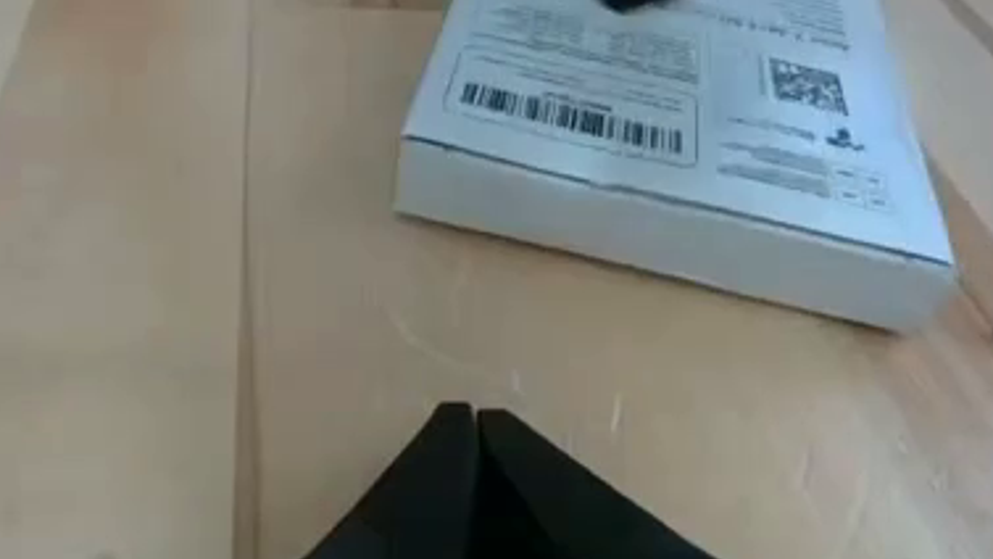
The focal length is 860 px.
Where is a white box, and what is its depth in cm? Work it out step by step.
Location: (678, 85)
Opposite edges: (443, 26), (917, 139)
Size in pixels = √((917 - 443)² + (139 - 26)²) = 487 px
True size ≈ 8.1 cm
Depth = focal length × true size / size in pixels = 860 × 8.1 / 487 = 14.3 cm
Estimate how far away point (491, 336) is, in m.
0.125
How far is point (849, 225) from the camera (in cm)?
12.5
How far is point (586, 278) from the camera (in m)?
0.134
